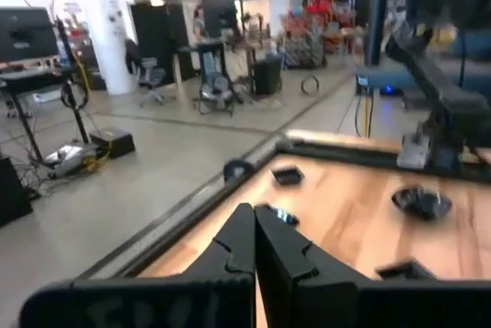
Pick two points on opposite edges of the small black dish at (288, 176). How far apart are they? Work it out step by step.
Physical size ≈ 6.1 cm
Edges: (275, 179), (302, 174)
Size in pixels = √((302 − 275)² + (179 − 174)²) = 27 px
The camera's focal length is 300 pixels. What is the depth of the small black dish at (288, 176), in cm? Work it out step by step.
Depth = focal length × physical size / size in pixels = 300 × 6.1 / 27 = 67.8 cm
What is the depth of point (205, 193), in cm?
238.5
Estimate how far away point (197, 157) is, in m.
3.050
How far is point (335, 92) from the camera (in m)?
4.731
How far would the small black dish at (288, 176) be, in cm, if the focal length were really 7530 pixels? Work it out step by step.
Depth = focal length × physical size / size in pixels = 7530 × 6.1 / 27 = 1701.2 cm
